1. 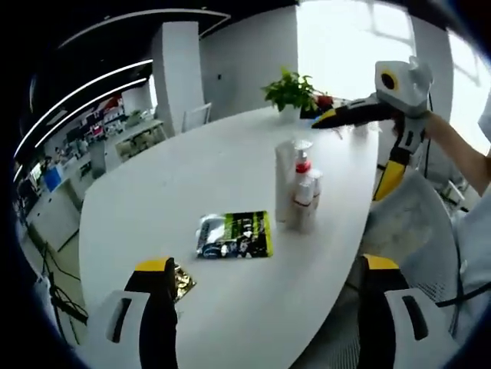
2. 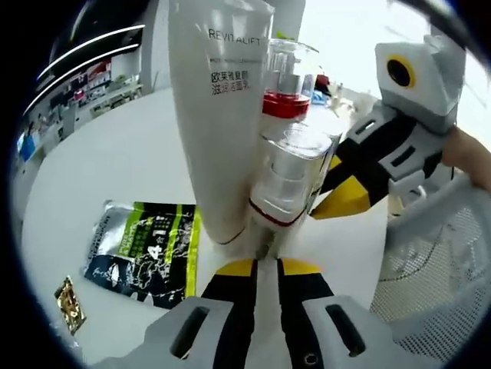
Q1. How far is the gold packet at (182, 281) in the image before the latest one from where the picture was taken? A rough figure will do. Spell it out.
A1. twenty-four centimetres

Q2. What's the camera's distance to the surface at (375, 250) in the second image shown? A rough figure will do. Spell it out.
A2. sixteen centimetres

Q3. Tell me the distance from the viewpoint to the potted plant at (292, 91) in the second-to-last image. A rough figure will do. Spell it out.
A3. eighty-seven centimetres

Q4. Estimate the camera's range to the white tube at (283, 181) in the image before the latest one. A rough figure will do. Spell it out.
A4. twenty-five centimetres

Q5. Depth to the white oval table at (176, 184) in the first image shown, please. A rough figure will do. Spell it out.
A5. forty-nine centimetres

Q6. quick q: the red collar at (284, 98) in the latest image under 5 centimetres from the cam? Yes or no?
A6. no

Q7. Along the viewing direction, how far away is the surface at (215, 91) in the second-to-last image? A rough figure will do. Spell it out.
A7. two hundred seventy-one centimetres

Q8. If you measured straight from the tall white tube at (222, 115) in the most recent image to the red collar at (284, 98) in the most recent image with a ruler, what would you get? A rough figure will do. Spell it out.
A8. five centimetres

